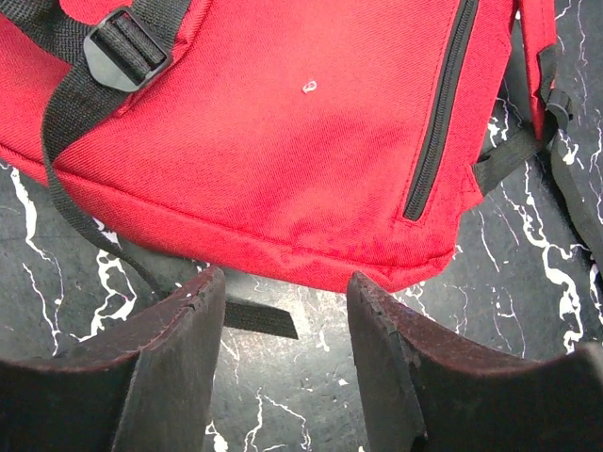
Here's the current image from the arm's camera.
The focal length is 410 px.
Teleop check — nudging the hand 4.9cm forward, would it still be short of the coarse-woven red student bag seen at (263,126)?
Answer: Yes
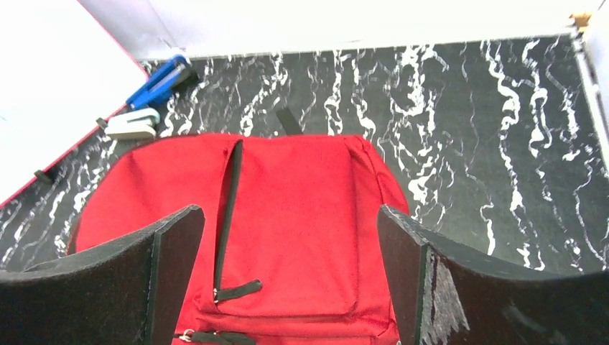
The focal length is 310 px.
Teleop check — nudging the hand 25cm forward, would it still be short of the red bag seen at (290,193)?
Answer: No
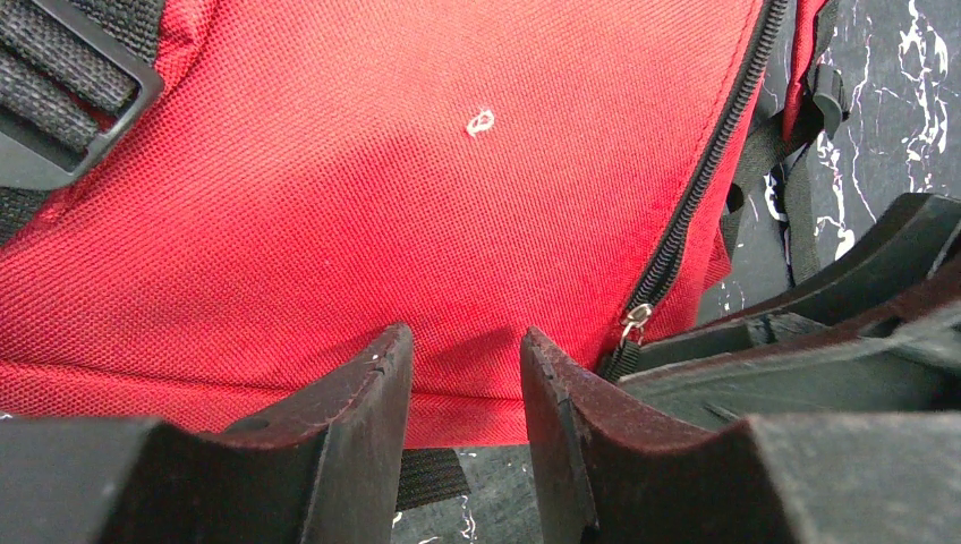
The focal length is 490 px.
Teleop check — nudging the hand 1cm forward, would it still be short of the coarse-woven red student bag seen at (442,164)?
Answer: Yes
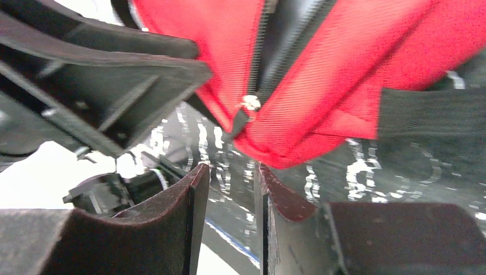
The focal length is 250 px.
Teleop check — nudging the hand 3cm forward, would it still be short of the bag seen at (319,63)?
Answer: No
